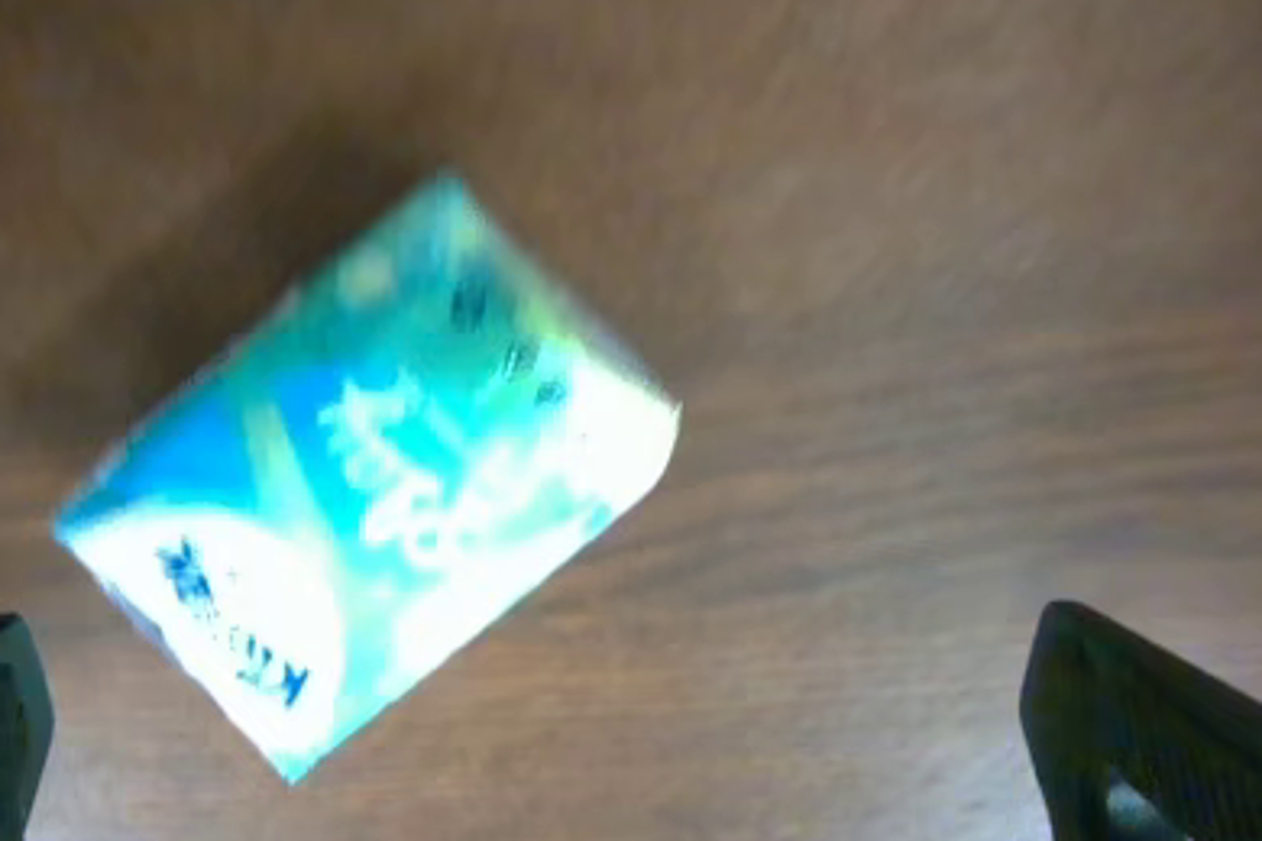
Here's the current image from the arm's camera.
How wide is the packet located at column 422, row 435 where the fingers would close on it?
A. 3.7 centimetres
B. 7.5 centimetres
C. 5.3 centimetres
C
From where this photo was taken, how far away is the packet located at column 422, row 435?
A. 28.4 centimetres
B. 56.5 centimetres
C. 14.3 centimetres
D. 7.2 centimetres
C
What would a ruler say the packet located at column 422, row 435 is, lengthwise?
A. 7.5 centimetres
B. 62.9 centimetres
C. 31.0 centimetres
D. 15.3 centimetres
A
